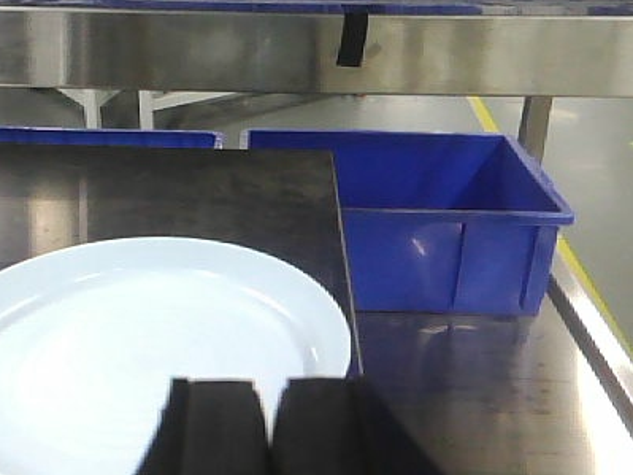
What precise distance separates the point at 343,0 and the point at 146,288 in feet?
1.42

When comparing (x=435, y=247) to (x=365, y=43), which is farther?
(x=435, y=247)

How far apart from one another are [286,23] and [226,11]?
4.4 cm

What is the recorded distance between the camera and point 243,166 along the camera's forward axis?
1.892 feet

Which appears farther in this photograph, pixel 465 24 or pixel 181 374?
pixel 465 24

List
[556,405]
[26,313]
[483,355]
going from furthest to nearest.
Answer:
[483,355] → [556,405] → [26,313]

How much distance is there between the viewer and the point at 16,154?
578mm

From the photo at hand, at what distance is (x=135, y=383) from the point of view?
337 mm

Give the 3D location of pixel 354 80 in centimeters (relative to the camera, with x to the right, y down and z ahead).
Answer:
(2.8, -11.7, 58.5)

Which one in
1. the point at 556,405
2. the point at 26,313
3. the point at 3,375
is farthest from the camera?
the point at 556,405

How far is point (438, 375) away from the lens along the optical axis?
3.376 feet

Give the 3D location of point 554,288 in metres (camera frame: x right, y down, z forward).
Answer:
(0.354, 0.075, 1.211)

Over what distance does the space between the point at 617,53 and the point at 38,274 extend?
0.43 metres

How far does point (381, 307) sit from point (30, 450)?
2.802 ft

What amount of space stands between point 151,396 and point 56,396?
40 millimetres

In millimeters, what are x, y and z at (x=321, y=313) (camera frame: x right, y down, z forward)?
(2, 35, 364)

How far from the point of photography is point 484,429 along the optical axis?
3.090 feet

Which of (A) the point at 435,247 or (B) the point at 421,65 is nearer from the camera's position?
(B) the point at 421,65

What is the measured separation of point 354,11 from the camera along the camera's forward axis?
56.4 centimetres

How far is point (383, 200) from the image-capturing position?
120.5 centimetres

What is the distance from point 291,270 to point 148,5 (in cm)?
29.1

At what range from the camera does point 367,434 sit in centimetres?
10.1

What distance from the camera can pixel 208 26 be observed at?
0.56 meters
